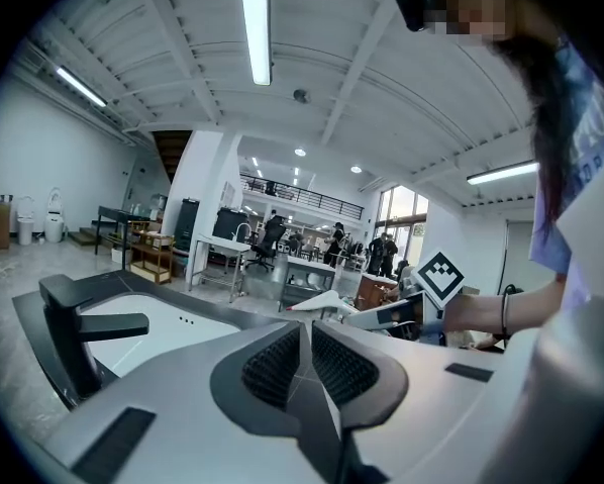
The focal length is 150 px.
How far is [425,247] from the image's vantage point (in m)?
3.88

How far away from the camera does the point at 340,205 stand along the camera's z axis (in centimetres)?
582.9

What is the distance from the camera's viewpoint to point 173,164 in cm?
301.1

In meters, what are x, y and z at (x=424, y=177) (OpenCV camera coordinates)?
(2.219, -1.192, 2.214)

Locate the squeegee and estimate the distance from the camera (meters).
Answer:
[327, 303], 0.284 meters

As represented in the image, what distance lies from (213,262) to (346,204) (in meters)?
5.07

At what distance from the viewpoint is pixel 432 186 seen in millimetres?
2587

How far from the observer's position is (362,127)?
74.43 inches

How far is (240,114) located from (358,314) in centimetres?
320.1

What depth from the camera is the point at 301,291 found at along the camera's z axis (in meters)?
2.40

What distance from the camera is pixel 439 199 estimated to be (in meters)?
2.63

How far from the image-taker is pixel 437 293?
154mm

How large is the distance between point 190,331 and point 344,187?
247.97 inches

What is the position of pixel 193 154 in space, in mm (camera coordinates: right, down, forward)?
(-2111, -1723, 2389)

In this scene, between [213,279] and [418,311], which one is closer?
[418,311]

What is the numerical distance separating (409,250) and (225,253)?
575.8 cm

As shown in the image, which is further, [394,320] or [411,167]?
[411,167]

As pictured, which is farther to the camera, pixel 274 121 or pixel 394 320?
pixel 274 121
